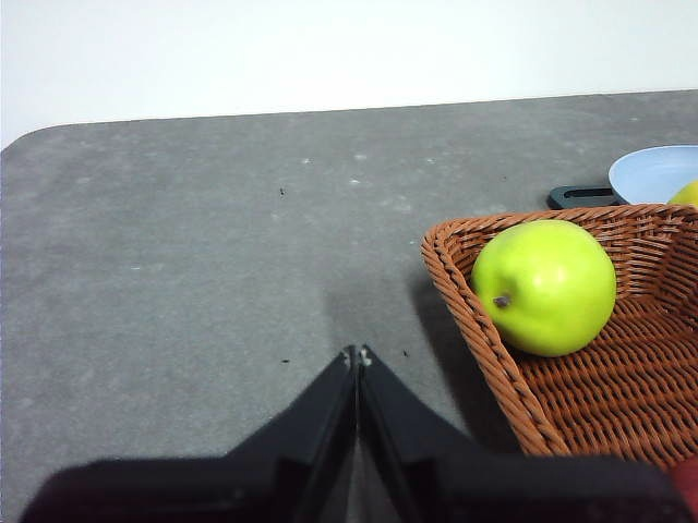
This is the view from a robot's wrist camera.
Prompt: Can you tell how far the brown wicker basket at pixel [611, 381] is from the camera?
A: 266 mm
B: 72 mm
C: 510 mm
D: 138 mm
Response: A

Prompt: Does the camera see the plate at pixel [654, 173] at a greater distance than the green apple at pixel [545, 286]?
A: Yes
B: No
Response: A

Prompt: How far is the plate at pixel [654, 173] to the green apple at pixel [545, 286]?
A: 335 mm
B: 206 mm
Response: A

